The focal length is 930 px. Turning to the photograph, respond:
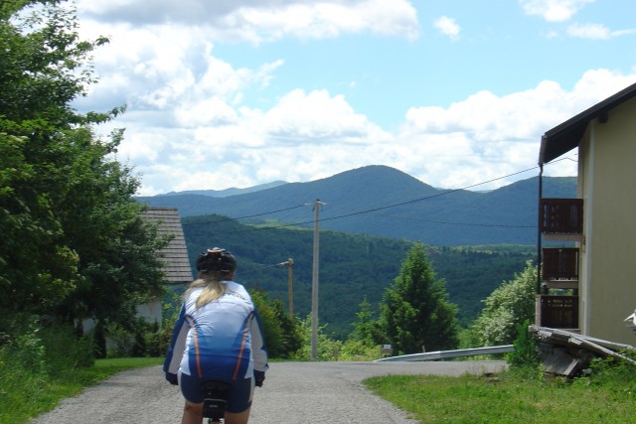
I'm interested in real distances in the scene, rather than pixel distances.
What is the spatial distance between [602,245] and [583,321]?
1944 mm

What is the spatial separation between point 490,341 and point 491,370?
38993 millimetres

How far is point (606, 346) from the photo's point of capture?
16297mm

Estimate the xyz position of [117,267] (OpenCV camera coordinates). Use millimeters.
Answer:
(-5070, 1409, 23625)

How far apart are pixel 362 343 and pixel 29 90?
1793 inches

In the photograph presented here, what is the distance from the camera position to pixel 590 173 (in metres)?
21.3

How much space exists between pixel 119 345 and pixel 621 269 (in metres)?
19.1

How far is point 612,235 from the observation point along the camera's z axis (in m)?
21.1

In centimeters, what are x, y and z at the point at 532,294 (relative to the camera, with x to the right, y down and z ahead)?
(1333, 513, 5806)

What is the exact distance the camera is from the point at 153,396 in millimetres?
12492

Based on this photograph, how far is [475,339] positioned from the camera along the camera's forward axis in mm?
62594

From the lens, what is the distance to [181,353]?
5824 mm

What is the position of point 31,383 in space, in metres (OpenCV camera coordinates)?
(-3.58, 2.15, 11.66)

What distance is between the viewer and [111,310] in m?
24.1

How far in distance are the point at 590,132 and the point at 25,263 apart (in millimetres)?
13162

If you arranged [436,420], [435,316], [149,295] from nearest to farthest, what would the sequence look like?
[436,420] → [149,295] → [435,316]

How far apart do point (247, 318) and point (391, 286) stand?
5844 centimetres

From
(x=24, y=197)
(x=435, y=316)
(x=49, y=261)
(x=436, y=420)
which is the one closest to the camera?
(x=436, y=420)

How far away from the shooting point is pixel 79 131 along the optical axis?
49.6 feet

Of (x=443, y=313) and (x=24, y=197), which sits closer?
(x=24, y=197)

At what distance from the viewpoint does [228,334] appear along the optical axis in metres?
5.61

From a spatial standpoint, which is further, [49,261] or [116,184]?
[116,184]

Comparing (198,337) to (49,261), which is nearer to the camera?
(198,337)
